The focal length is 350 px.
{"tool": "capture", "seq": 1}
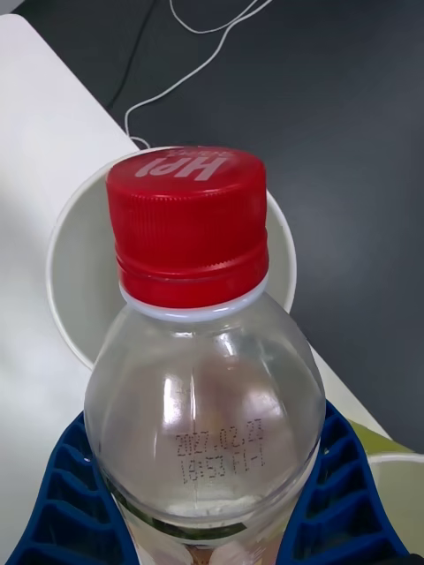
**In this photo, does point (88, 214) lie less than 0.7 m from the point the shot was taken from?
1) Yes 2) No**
1

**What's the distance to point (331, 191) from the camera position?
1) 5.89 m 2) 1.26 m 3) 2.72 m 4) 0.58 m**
2

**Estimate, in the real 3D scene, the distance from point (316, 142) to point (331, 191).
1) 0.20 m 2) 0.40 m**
1

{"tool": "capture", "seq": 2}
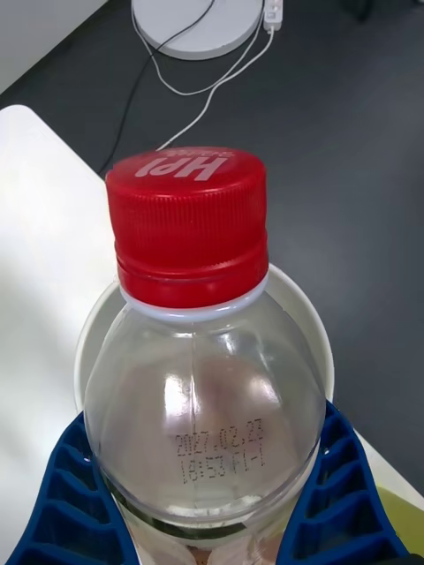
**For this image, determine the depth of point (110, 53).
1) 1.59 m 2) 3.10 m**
1

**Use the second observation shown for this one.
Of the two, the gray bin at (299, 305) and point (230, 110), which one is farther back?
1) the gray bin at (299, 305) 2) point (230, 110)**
2

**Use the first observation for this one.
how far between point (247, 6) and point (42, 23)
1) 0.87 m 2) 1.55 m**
1

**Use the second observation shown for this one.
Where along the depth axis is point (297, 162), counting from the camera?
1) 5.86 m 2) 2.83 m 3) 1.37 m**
3

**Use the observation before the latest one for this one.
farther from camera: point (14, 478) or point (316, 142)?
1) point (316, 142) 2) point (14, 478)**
1

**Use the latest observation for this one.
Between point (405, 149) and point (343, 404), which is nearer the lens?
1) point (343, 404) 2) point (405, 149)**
1

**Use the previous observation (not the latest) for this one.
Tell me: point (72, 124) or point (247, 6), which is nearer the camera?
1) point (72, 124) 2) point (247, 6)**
1

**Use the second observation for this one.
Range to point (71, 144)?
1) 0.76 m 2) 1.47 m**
2

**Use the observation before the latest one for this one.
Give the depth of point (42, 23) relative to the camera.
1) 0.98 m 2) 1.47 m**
2

